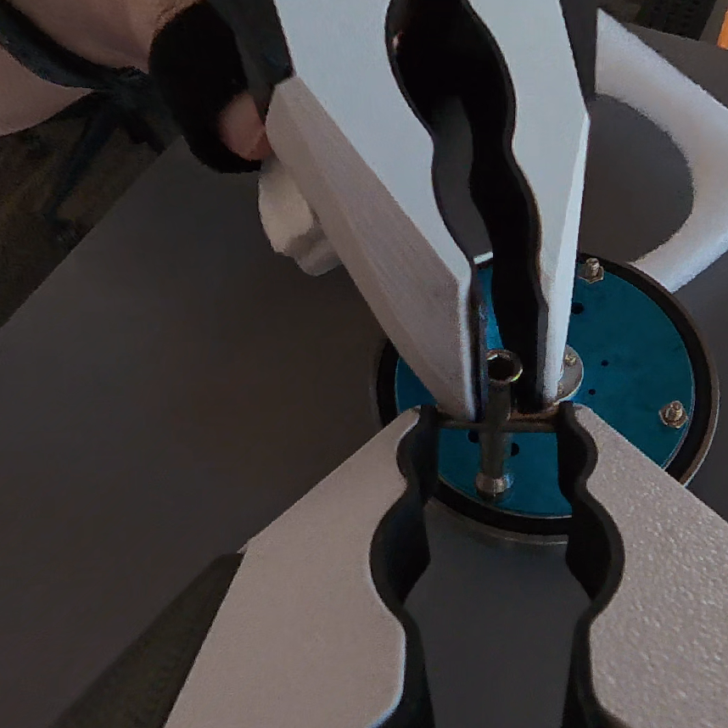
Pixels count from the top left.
measured distance the spot at [278, 103] to the spot at [293, 432] (cm)	10.7
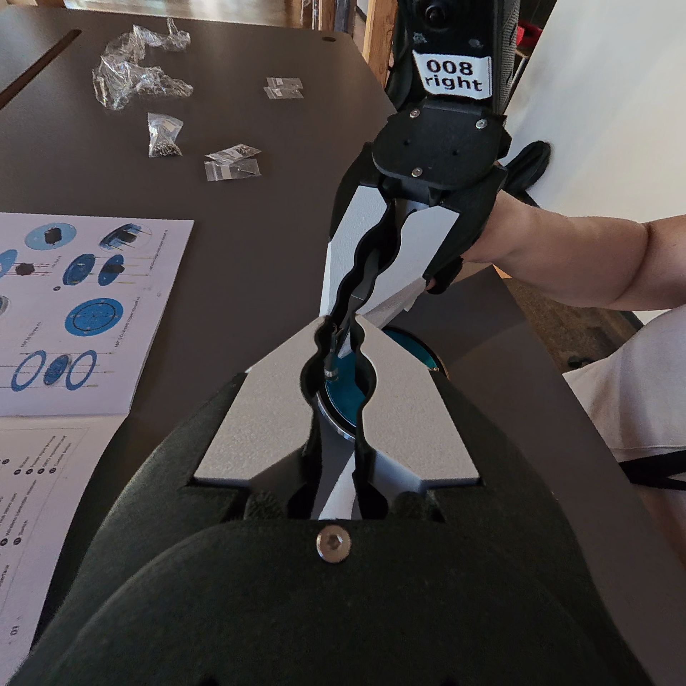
measured distance the spot at [362, 162] to the spot at [637, 119] (cm)	265.8
